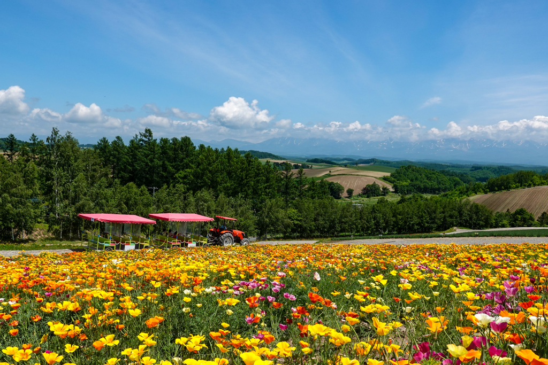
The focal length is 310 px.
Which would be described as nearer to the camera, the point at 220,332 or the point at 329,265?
the point at 220,332

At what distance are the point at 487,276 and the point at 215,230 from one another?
21.2 meters

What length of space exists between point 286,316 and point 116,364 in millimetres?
1847

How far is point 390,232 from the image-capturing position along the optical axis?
7394cm

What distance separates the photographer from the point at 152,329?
2898 mm

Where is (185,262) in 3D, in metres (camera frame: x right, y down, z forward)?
(-1.82, 1.64, 6.42)

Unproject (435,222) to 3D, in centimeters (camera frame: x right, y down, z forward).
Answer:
(4062, 994, 7812)

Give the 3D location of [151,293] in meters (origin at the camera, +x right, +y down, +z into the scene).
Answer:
(-1.37, 1.24, 3.48)

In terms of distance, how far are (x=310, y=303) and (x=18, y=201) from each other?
3552 cm

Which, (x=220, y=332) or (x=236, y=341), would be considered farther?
(x=220, y=332)

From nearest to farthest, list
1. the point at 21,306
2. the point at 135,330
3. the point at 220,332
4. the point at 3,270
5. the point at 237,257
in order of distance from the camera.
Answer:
the point at 220,332 → the point at 135,330 → the point at 21,306 → the point at 3,270 → the point at 237,257

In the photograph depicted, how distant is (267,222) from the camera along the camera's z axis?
154ft

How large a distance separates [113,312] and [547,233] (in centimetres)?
3836

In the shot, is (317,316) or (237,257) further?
(237,257)

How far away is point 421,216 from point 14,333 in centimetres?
8375

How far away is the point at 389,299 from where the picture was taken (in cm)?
388

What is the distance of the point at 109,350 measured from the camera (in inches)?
100

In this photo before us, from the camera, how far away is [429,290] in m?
3.91

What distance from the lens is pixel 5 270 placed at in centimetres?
555

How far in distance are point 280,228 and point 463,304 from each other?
4469 centimetres

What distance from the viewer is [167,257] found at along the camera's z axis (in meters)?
8.44

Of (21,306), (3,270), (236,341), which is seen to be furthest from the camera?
(3,270)

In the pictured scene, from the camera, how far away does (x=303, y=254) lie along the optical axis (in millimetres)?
8086
